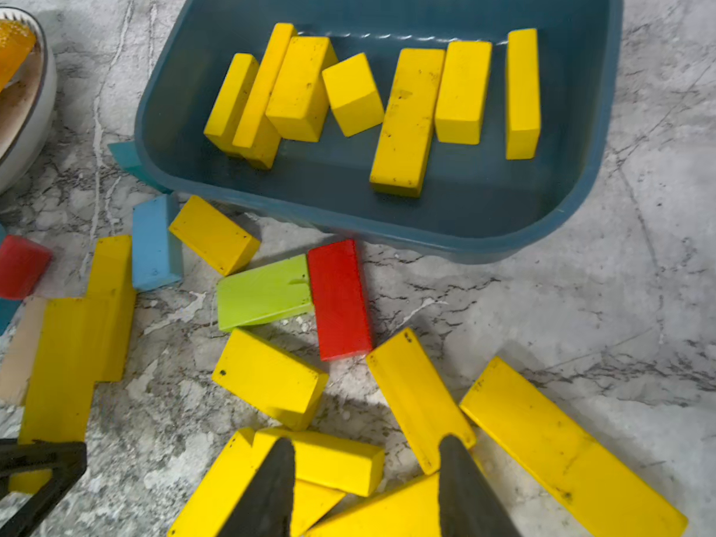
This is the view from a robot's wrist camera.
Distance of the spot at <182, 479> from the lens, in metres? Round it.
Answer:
0.24 m
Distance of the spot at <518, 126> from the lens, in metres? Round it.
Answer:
0.20 m
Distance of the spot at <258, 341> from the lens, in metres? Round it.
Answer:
0.23 m
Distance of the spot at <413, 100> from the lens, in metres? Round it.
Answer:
0.24 m
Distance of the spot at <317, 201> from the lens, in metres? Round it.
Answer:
0.25 m
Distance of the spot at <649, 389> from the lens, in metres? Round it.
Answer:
0.19 m
